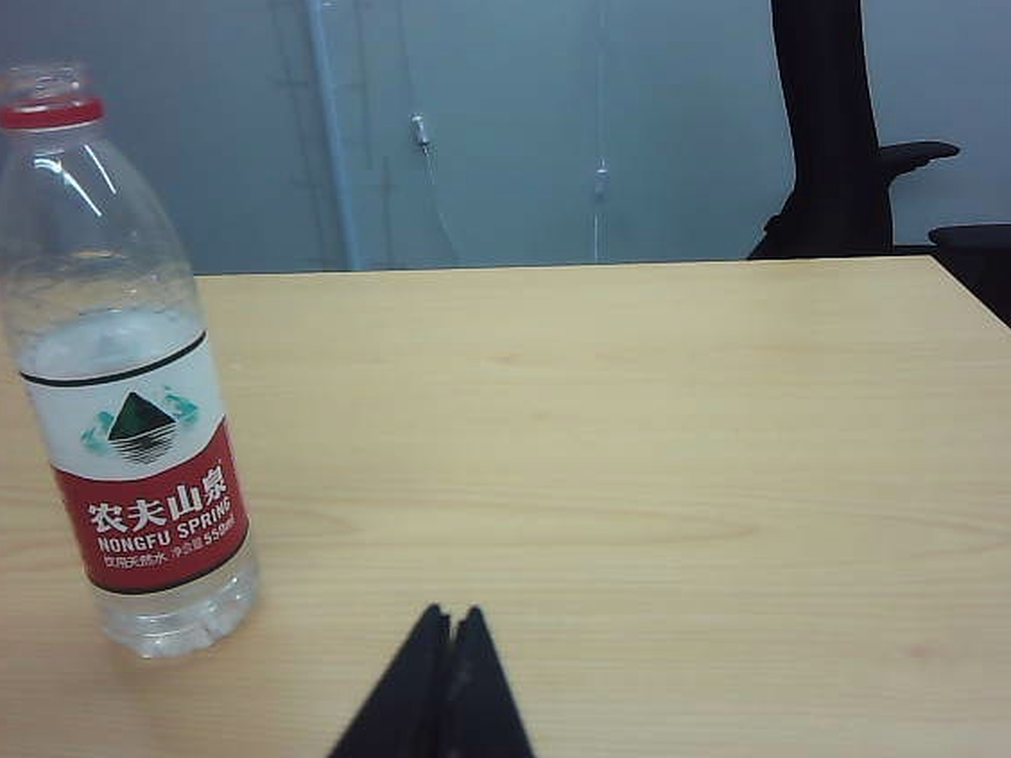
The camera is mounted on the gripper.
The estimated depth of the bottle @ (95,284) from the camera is 27.0 cm.
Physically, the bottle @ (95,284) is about 22.6 cm in length.
